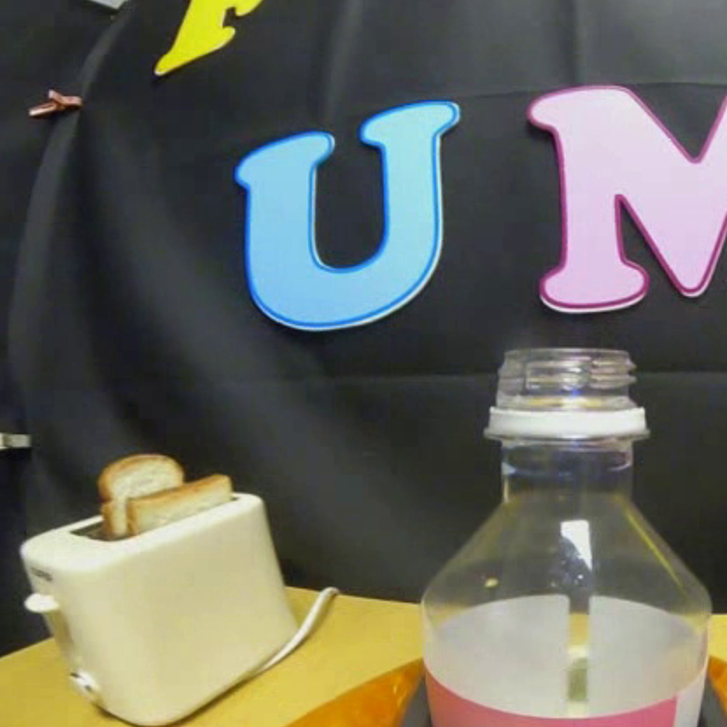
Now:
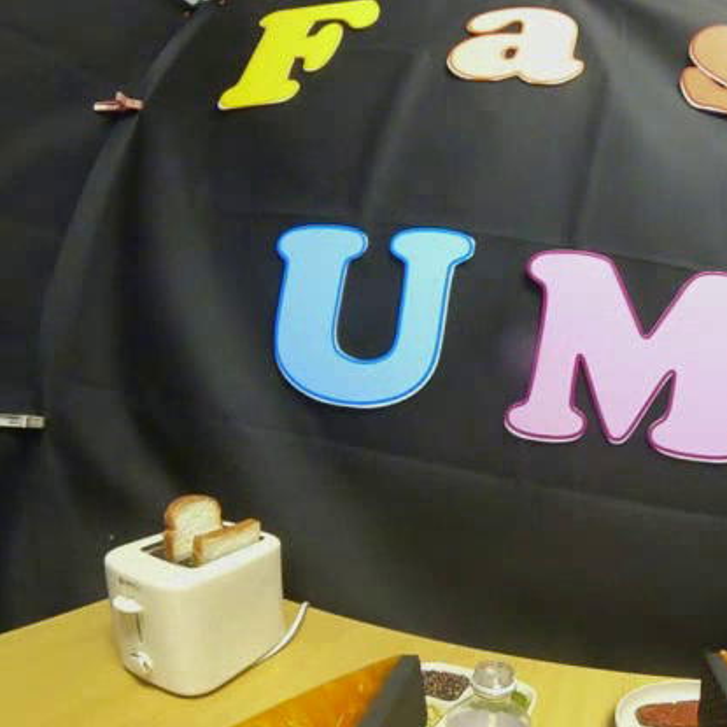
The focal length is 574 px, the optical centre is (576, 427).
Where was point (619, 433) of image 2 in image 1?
[693, 282]
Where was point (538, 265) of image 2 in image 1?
[541, 110]
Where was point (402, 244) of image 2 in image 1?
[374, 130]
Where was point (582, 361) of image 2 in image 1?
[623, 203]
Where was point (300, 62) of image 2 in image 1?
[232, 10]
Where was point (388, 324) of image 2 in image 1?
[374, 219]
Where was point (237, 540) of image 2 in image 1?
[194, 503]
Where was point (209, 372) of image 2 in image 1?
[185, 332]
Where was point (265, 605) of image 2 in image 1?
[251, 591]
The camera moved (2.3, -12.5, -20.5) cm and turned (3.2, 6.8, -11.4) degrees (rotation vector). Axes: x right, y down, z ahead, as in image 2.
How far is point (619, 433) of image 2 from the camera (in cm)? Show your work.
Match in image 1: (693, 282)
Lens distortion: too large to triangulate
Estimated depth ~ 78.8 cm
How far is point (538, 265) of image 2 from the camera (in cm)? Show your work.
Match in image 1: (541, 110)
Lens distortion: too large to triangulate
Estimated depth ~ 78.6 cm
